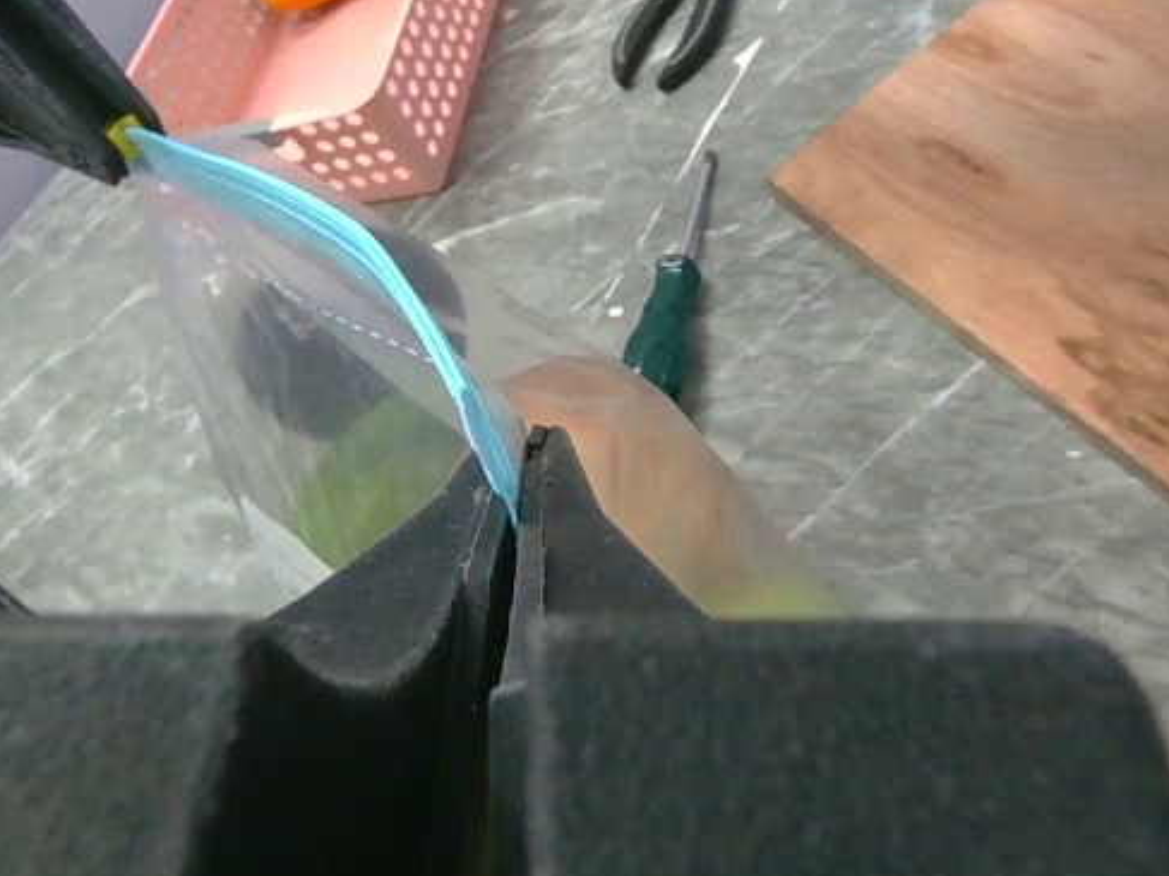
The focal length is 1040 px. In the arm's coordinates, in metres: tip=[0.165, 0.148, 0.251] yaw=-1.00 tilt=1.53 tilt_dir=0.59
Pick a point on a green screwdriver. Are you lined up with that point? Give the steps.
Green screwdriver: at (656, 346)
Where the gripper would land, going straight down: (867, 795)
Gap right in the picture ≈ -0.055 m
Gap up in the picture ≈ 0.178 m
Picture right, in the arm's axes = (cos(yaw), sin(yaw)) = (cos(-1.00), sin(-1.00)) = (0.540, -0.841)
Picture up, in the arm's axes = (-sin(yaw), cos(yaw)) = (0.841, 0.540)
Move = gap right · picture right + gap up · picture up = -0.055 · (0.540, -0.841) + 0.178 · (0.841, 0.540) = (0.120, 0.142) m
Target = tip + move = (0.165, 0.148) + (0.120, 0.142) = (0.285, 0.290) m
Length of the move = √(0.120² + 0.142²) = 0.186 m
Lined up (within 0.02 m)? 0.186 ≥ 0.02, so no
